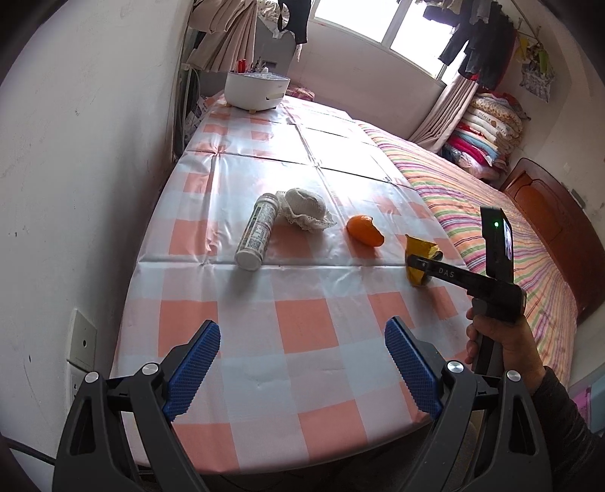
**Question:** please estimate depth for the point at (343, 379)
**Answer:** 19.3 cm from the camera.

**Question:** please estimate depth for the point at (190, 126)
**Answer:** 106.7 cm from the camera.

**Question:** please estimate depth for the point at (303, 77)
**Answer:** 157.3 cm from the camera.

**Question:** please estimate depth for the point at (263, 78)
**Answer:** 49.5 cm from the camera.

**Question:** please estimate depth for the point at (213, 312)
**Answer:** 19.7 cm from the camera.

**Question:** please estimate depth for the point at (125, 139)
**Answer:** 36.2 cm from the camera.

